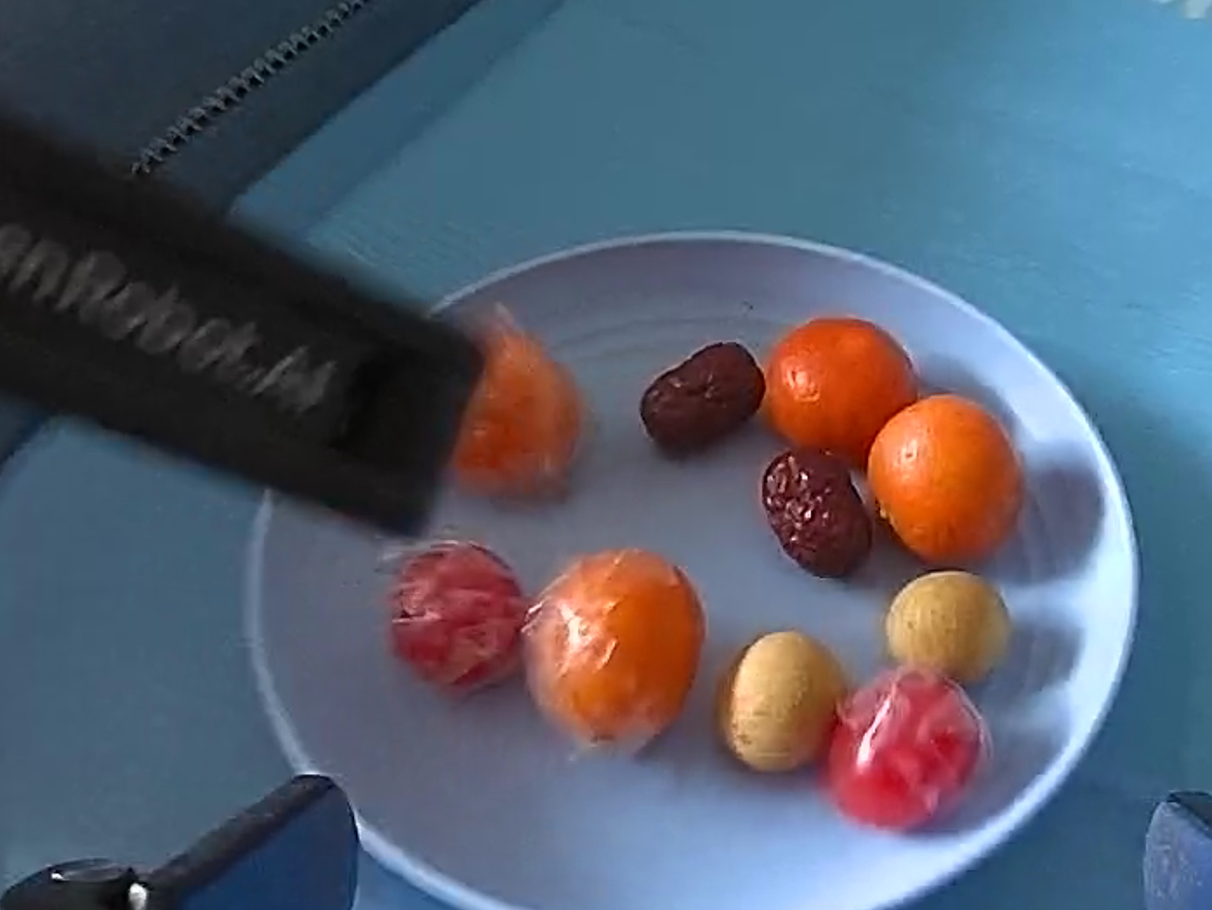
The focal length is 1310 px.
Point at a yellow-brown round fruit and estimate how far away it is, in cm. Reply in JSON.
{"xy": [952, 627], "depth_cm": 26.8}
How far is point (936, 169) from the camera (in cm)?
39.9
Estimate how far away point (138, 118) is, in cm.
34.6
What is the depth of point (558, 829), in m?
0.253
